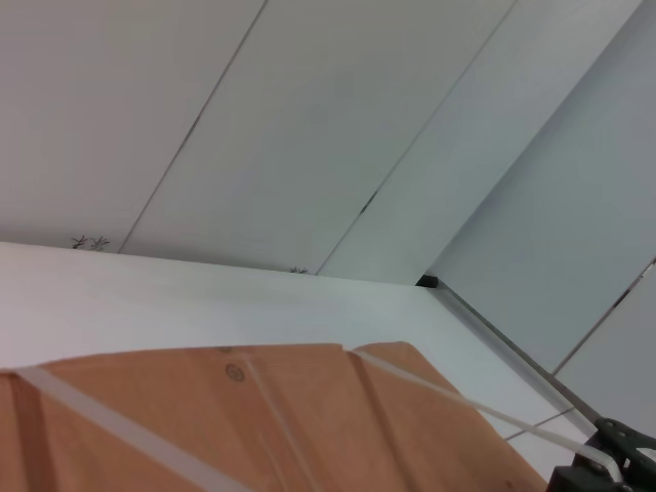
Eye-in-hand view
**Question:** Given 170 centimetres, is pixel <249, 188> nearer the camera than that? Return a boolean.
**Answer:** True

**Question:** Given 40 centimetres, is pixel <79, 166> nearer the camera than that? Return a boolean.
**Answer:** False

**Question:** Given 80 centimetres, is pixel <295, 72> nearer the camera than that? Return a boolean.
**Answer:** True

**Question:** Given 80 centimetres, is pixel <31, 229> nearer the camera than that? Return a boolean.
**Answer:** True

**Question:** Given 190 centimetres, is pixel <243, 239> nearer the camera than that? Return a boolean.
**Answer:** True

